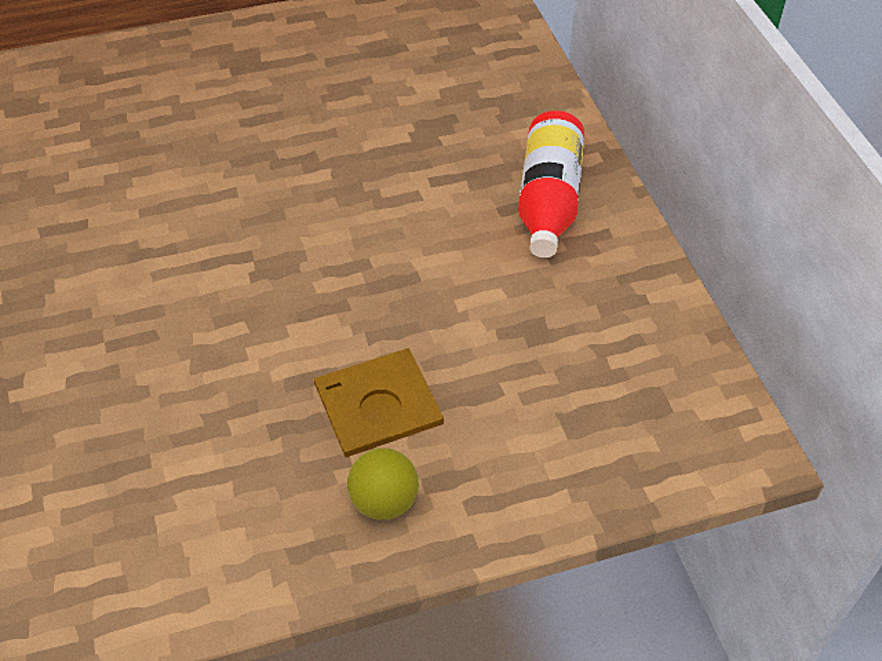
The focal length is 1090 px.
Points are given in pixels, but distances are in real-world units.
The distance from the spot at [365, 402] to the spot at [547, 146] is 37.8 centimetres.
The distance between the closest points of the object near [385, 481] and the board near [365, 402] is 3.2 centimetres.
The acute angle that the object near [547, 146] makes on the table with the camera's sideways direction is 82°.
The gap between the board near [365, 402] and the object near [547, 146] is 18.1 centimetres.
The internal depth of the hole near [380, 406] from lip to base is 0.7 centimetres.
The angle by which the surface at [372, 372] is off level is 0°.
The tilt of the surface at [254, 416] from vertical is 90°.
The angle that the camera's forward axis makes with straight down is 38°.
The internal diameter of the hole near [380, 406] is 4.3 centimetres.
